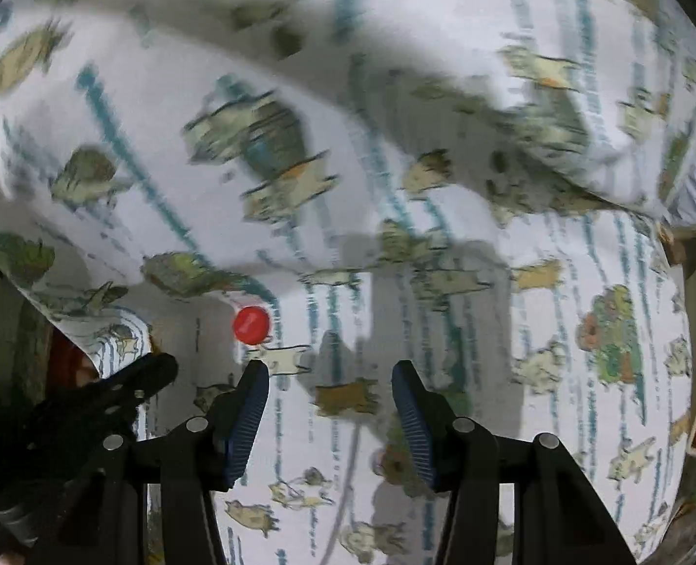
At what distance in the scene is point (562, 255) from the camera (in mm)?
178

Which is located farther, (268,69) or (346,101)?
(346,101)

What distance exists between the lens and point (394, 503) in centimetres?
15.2

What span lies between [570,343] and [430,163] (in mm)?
153

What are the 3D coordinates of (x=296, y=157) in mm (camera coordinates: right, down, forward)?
(-20, -49, 109)

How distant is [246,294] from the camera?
0.677 ft

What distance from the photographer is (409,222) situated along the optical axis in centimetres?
15.4

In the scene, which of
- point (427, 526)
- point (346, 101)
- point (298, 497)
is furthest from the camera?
point (298, 497)

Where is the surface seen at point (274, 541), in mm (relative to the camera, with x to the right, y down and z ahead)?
(-50, 189, 152)

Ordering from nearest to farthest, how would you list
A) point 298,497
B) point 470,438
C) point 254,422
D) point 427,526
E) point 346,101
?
point 470,438, point 254,422, point 346,101, point 427,526, point 298,497

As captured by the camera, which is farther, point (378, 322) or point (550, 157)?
point (378, 322)

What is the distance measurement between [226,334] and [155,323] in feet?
0.280

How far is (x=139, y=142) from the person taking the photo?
0.073 meters

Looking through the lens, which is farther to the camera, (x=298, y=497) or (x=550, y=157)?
(x=298, y=497)

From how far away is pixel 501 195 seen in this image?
188mm

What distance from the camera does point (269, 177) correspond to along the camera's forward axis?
0.104m

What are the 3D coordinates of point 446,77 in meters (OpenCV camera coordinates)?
(0.030, -0.061, 0.071)

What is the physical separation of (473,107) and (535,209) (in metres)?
0.138

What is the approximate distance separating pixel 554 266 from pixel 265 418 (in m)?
0.235

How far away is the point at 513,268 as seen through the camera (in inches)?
7.29

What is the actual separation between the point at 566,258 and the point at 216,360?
0.282 m

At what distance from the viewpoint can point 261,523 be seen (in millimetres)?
160

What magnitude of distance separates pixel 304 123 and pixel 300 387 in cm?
16.4
